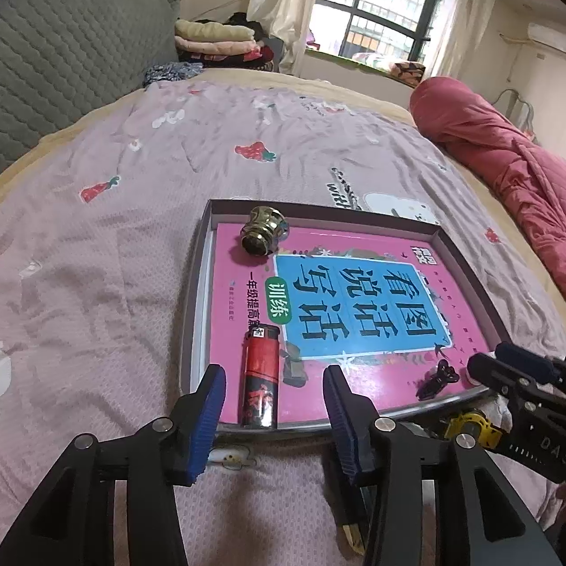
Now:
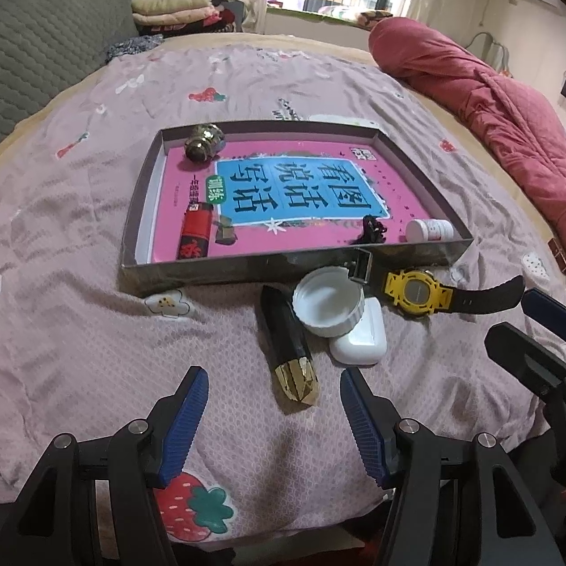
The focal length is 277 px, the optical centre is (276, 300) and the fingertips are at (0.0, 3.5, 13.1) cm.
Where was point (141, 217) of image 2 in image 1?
[193, 334]
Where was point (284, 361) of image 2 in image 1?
[353, 520]
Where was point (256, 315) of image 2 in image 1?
[324, 467]
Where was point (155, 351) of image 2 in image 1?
[219, 507]
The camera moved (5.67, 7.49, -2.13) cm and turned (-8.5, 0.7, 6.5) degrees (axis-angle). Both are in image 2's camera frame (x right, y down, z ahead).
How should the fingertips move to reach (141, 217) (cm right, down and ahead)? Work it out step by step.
In image 1: (193, 334)
Lens distortion: too large to triangulate
Estimated depth ≈ 21.0 cm
Right of the camera ≈ -11.6 cm
Down from the camera ≈ -7.1 cm
Offset = (right, down, depth) - fingertips = (-11.6, -7.1, 21.0) - (0.0, 3.5, 13.1) = (-11.6, -10.6, 7.9) cm
Would the fingertips close on that exact spot? no
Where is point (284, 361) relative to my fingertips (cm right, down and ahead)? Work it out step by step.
In image 1: (353, 520)
Lens distortion: too large to triangulate
Estimated depth ≈ 16.9 cm
Right of the camera = (x - centre x) · depth / focal length = (284 - 276) · 16.9 / 277 = 0.5 cm
Down from the camera = (y - centre y) · depth / focal length = (361 - 300) · 16.9 / 277 = 3.7 cm
Offset = (right, down, depth) - fingertips = (0.5, 3.7, 16.9) - (0.0, 3.5, 13.1) = (0.5, 0.2, 3.8) cm
Would the fingertips close on that exact spot? no
